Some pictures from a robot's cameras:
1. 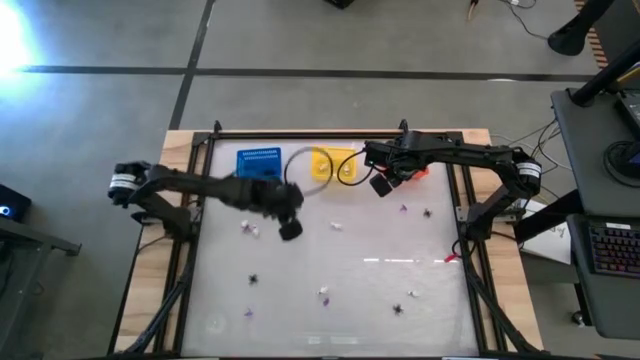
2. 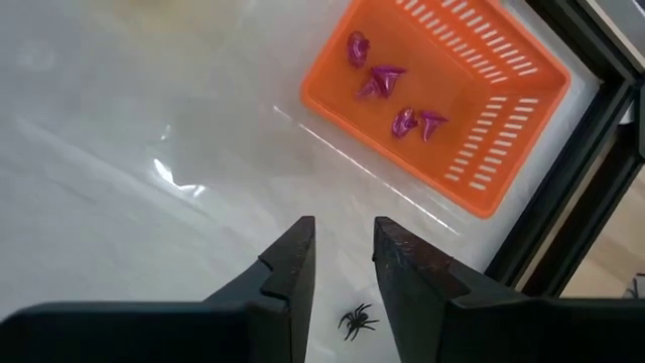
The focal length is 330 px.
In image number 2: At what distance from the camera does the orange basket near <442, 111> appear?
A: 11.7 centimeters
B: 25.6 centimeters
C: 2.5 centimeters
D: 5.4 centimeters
B
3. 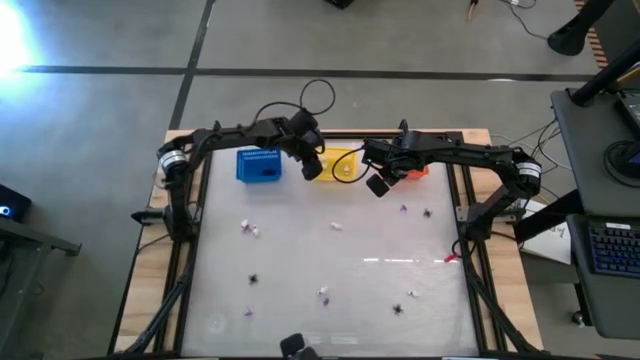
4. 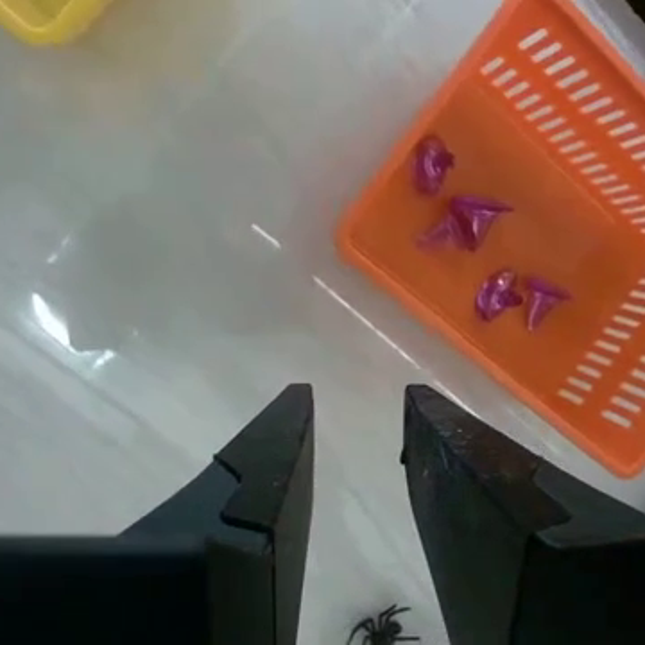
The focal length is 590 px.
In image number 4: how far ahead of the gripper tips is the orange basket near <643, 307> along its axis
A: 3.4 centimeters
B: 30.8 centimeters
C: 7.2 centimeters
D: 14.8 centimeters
D
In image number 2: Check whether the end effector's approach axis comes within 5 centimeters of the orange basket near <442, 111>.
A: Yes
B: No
B
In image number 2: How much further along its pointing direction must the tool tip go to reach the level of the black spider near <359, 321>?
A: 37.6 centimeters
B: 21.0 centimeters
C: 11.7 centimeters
C
